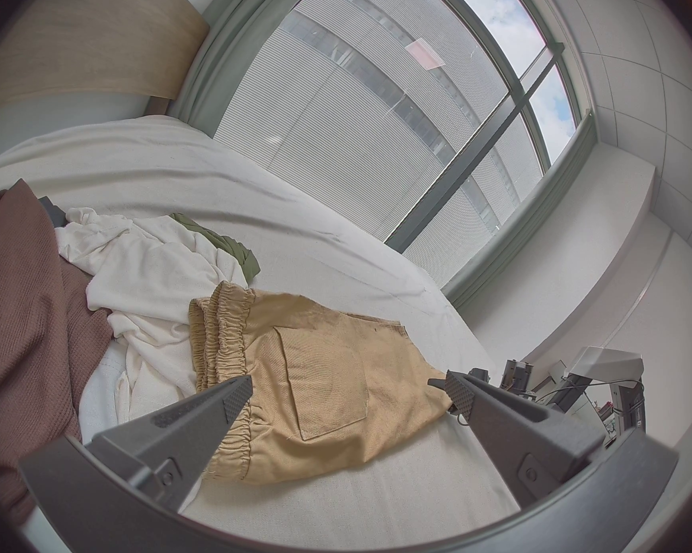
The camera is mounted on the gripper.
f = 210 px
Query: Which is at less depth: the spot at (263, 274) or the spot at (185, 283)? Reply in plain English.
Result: Of the two, the spot at (263, 274) and the spot at (185, 283), the one nearest the camera is the spot at (185, 283).
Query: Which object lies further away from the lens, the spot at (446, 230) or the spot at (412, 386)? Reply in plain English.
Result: Between the spot at (446, 230) and the spot at (412, 386), the one lying at greater depth is the spot at (446, 230).
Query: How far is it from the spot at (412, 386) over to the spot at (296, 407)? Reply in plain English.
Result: In the real scene, the spot at (412, 386) and the spot at (296, 407) are separated by 24.7 centimetres, point to point.
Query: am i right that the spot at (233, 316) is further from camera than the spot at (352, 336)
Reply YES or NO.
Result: NO
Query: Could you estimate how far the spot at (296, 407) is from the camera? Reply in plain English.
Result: In camera coordinates, the spot at (296, 407) has a depth of 16.2 centimetres.
